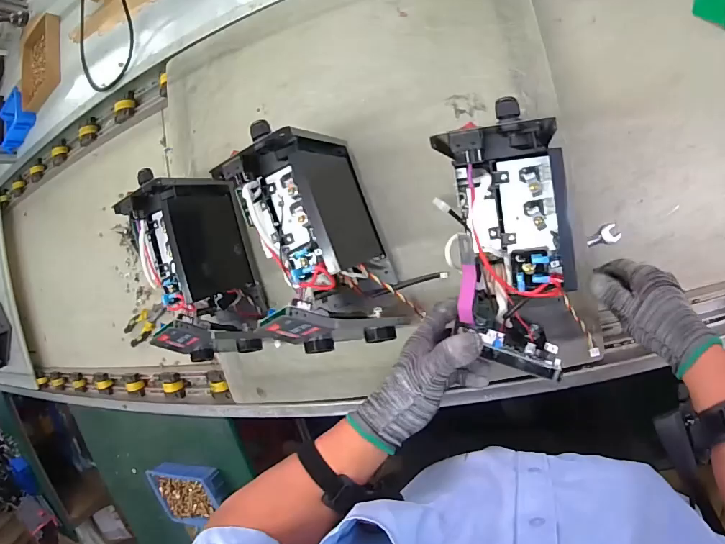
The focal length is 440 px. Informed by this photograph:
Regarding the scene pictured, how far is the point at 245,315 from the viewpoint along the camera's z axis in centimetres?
66.7

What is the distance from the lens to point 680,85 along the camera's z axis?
0.47m

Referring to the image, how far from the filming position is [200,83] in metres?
0.65

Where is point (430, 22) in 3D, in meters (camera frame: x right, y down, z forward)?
(0.074, -0.321, 0.502)

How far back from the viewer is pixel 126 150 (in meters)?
0.81

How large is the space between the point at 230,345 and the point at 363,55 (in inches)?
19.83

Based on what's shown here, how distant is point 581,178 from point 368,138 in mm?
297

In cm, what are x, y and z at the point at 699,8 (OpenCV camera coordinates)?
(46.9, -38.7, 41.4)

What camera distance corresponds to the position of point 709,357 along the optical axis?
297mm

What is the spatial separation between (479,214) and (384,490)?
0.991 feet

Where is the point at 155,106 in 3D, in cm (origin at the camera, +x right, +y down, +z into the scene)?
(-43.1, -30.5, 76.9)

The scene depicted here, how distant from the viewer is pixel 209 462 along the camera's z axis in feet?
2.56

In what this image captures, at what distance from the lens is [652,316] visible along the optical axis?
34.4 cm

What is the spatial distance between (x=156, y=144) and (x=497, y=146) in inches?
27.55

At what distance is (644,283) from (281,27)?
58.9 cm

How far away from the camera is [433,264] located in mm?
557

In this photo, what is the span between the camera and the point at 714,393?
0.930 feet
